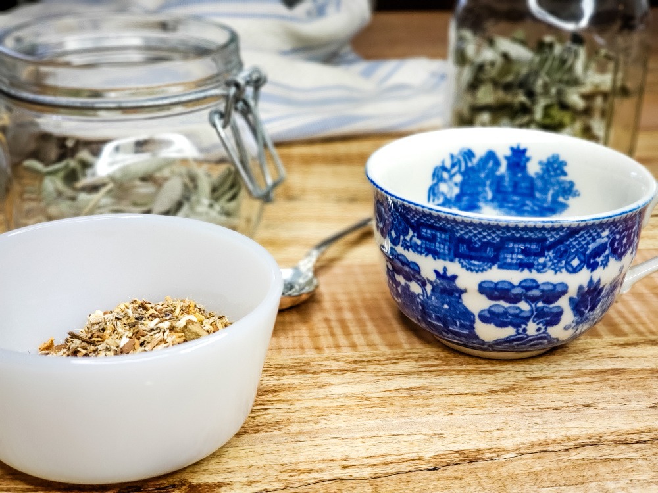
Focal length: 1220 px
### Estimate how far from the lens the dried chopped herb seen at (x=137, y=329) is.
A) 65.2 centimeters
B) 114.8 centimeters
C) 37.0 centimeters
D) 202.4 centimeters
C) 37.0 centimeters

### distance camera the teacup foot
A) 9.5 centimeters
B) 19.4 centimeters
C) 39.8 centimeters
C) 39.8 centimeters

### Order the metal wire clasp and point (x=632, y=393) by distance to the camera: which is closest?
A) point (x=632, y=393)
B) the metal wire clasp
A) point (x=632, y=393)

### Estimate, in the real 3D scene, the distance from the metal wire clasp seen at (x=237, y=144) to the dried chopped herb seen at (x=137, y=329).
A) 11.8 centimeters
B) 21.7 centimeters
A) 11.8 centimeters

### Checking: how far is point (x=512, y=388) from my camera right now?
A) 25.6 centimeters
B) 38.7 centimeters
B) 38.7 centimeters

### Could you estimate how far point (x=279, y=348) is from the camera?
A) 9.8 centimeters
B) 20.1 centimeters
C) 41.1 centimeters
C) 41.1 centimeters

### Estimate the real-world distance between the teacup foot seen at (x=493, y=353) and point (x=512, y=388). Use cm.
1.6 centimeters

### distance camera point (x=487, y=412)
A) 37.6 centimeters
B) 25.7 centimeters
A) 37.6 centimeters

